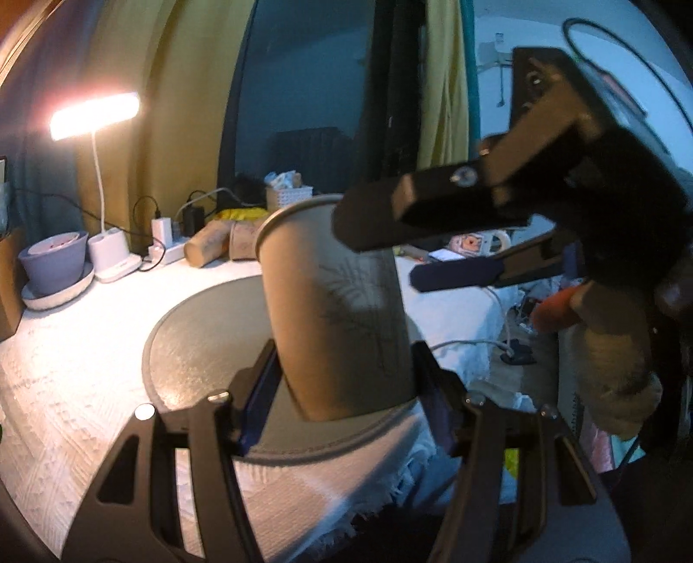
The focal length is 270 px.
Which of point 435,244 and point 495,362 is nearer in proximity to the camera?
point 435,244

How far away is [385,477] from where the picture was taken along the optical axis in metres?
0.17

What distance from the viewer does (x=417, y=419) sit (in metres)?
0.19

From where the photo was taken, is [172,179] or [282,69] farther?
[282,69]

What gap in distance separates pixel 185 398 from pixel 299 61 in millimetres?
1011

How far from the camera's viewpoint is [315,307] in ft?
0.30

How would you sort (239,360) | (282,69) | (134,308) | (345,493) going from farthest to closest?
(282,69) → (134,308) → (239,360) → (345,493)

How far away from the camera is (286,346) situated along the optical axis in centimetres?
9.6

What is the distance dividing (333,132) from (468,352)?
3.378ft

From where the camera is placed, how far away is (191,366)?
21.1 centimetres

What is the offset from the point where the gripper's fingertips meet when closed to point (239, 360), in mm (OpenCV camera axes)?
(-99, 41, 100)

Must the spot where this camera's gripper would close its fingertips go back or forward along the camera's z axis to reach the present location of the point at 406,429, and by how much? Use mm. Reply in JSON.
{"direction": "forward", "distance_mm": 48}

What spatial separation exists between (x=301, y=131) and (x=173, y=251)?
0.64 m

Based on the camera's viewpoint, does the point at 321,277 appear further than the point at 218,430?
Yes

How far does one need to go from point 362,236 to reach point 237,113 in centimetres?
71.9

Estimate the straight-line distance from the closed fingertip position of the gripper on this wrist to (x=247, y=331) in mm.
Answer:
181

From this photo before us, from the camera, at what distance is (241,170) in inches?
25.43

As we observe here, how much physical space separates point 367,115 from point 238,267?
1086 mm

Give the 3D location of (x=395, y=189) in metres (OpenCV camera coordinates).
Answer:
(0.013, -0.024, 0.065)

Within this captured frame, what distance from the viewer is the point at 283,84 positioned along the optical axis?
67.4 centimetres

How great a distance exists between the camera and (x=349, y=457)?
15.4 cm

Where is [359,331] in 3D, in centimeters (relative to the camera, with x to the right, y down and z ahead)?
(0.5, 1.7, 8.8)

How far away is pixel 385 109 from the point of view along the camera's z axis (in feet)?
3.51

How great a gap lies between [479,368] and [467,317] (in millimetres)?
74

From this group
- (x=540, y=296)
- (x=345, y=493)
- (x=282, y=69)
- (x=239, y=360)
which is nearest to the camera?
(x=345, y=493)

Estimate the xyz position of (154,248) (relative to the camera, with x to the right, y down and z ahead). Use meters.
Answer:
(-0.380, -0.063, 0.430)

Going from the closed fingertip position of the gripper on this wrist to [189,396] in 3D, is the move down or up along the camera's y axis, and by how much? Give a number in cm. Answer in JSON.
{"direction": "down", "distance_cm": 6.2}
